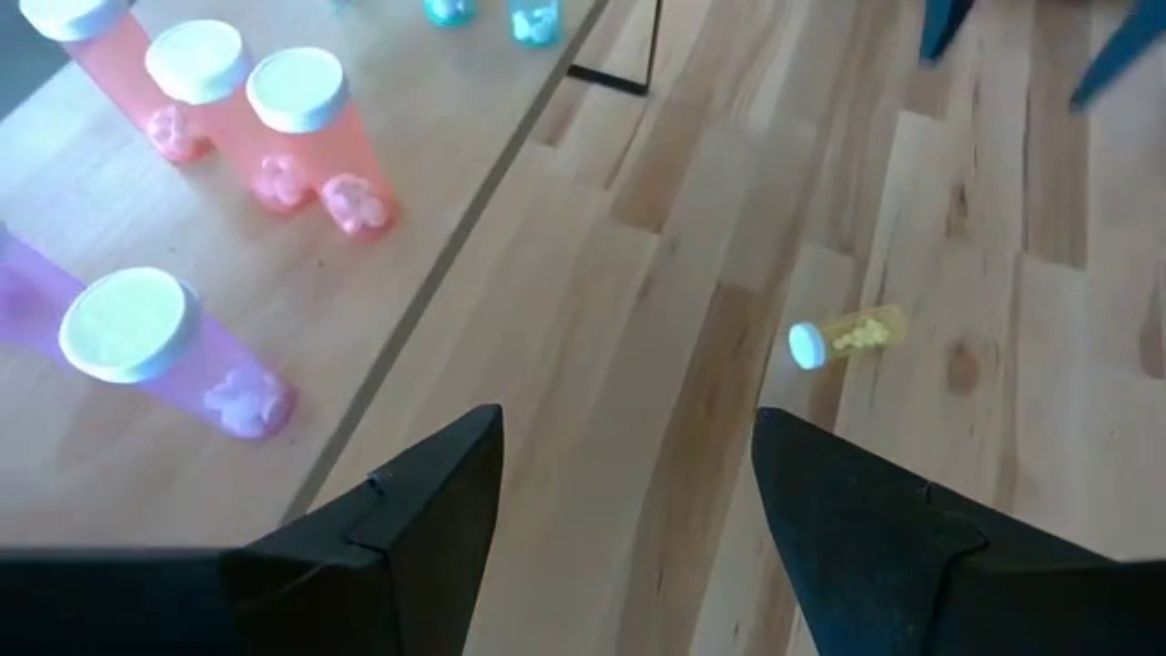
Q1. If you slide a card upward over the picture from the bottom, which of the pink bottle @ x=297, y=84 or the yellow bottle @ x=871, y=328 disappears later?
Options: the yellow bottle | the pink bottle
A1. the pink bottle

Q2. Scanning the photo from right to left, which object comes up first: the yellow bottle @ x=871, y=328 or the pink bottle @ x=297, y=84?
Options: the pink bottle | the yellow bottle
A2. the yellow bottle

Q3. Rotate this picture by 180°. Which side is the yellow bottle @ x=871, y=328 on relative to the pink bottle @ x=297, y=84, right or left?
Options: left | right
A3. left

Q4. With view-space z negative in front of the camera, would the yellow bottle @ x=871, y=328 or the pink bottle @ x=297, y=84 have a z of greater magnitude? Answer the yellow bottle @ x=871, y=328 or the pink bottle @ x=297, y=84.
Options: the yellow bottle | the pink bottle
A4. the yellow bottle

